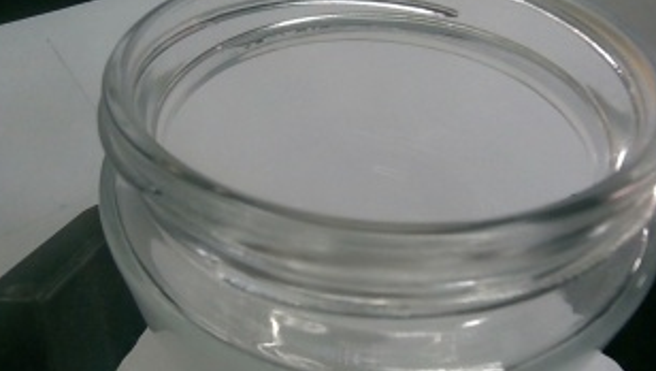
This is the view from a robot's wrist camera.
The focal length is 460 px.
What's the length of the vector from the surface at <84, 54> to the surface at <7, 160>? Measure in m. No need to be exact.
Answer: 0.12
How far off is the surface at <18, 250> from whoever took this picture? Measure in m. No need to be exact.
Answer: 0.23
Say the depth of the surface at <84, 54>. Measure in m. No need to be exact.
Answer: 0.36
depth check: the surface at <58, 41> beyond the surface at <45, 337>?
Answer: yes
